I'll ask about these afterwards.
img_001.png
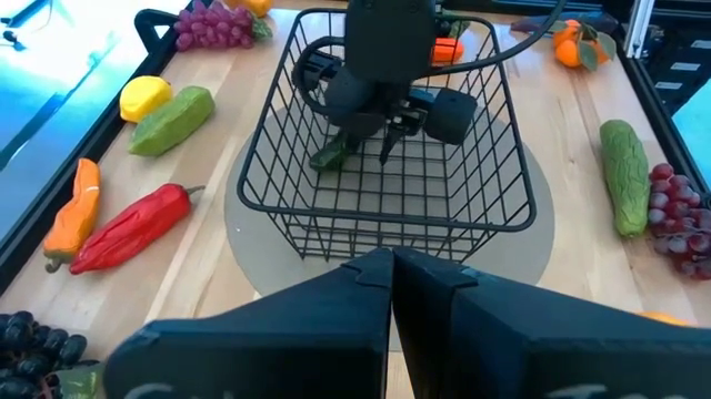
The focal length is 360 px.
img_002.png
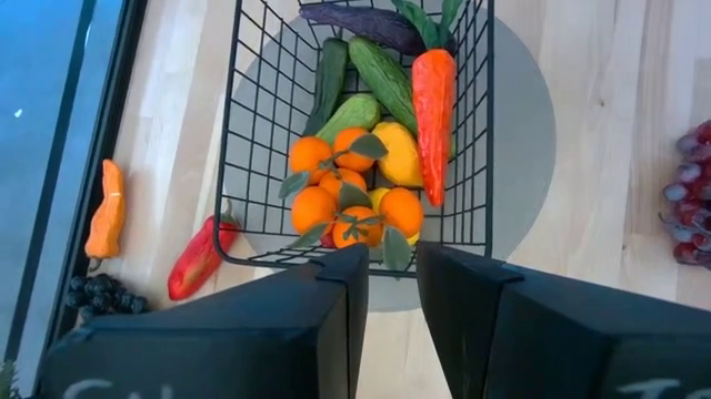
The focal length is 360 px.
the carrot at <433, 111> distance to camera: 0.34 m
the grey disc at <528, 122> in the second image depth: 0.38 m
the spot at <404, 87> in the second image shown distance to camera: 0.37 m
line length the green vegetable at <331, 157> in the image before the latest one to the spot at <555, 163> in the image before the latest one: 0.28 m
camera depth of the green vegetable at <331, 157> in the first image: 0.42 m
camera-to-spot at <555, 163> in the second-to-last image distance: 0.45 m
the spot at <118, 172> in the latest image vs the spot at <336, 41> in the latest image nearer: the spot at <336, 41> in the latest image
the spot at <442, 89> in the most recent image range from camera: 0.33 m
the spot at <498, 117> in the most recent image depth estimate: 0.39 m
